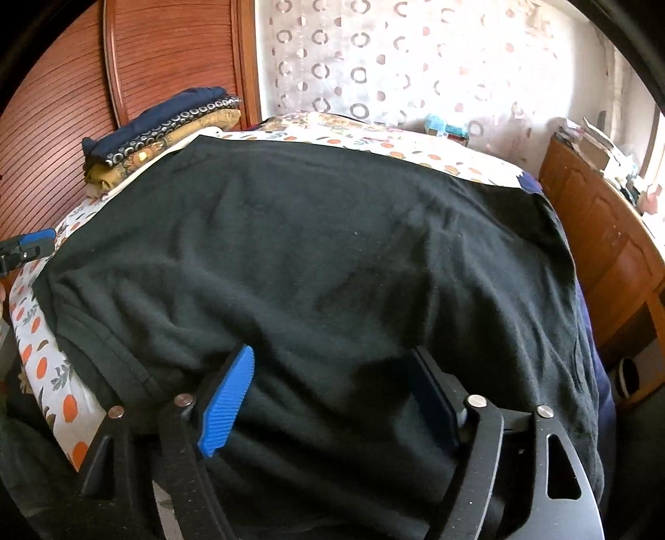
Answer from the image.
(1) i need the depth for point 336,80
I need it in metres. Return JSON.
Solution: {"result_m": 1.61}
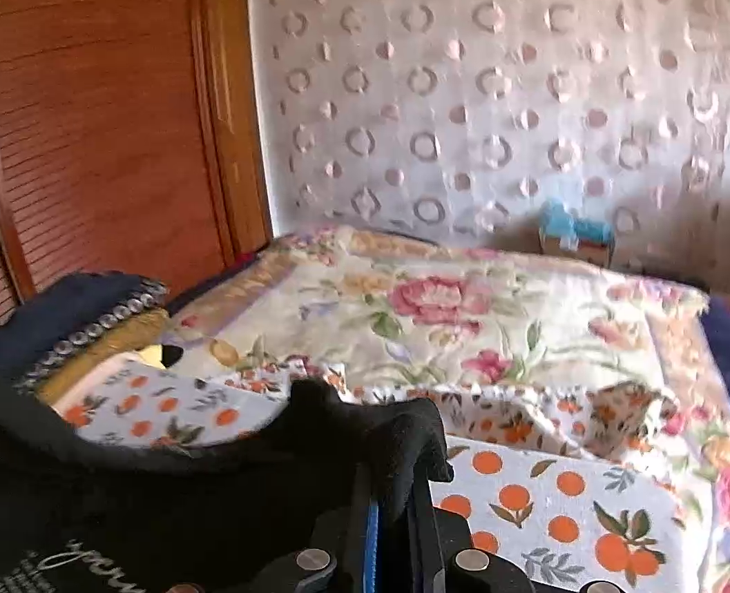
(2) i need the depth for point 493,46
I need it in metres. Return JSON.
Solution: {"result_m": 1.62}
